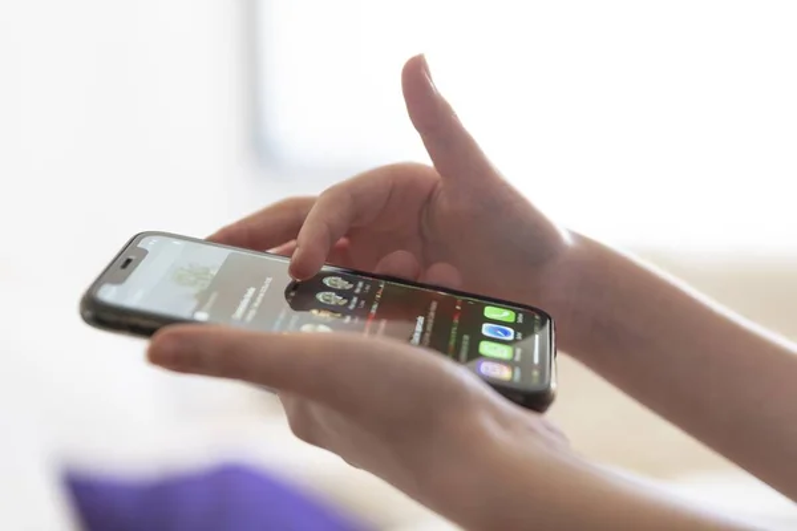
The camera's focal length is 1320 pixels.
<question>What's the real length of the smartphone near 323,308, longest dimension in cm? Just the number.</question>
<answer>13.6</answer>
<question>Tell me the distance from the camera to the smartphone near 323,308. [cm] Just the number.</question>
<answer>39.2</answer>
